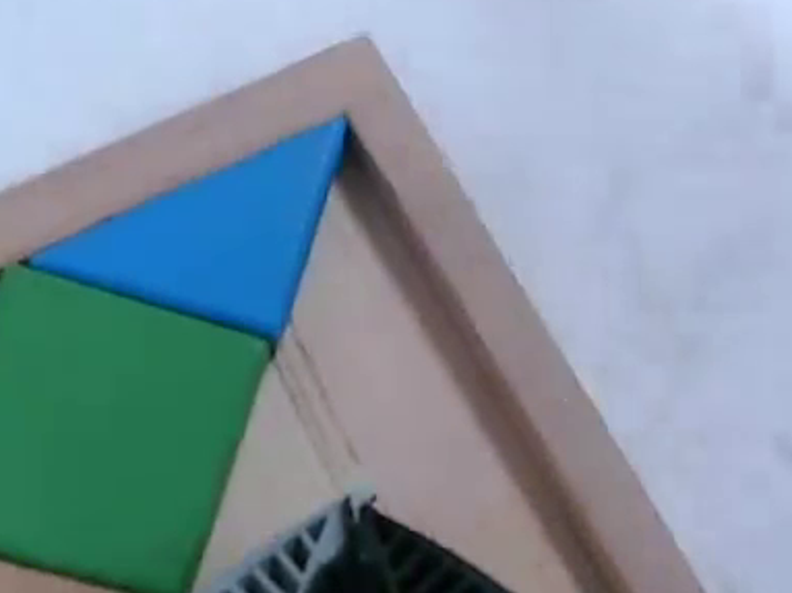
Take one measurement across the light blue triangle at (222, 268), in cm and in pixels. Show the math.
Real span ~ 2.4 cm
Endpoints: (184, 184), (250, 329)
Span in pixels = sqrt((250 - 184)**2 + (329 - 184)**2) = 159 px
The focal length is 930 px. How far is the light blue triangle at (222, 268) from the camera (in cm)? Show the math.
Distance = focal length * real span / span in pixels = 930 * 2.4 / 159 = 14.0 cm
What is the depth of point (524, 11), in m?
0.155
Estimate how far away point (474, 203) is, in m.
0.146
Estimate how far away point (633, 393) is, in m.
0.142
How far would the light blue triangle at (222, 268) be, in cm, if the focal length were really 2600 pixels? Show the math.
Distance = focal length * real span / span in pixels = 2600 * 2.4 / 159 = 39.2 cm
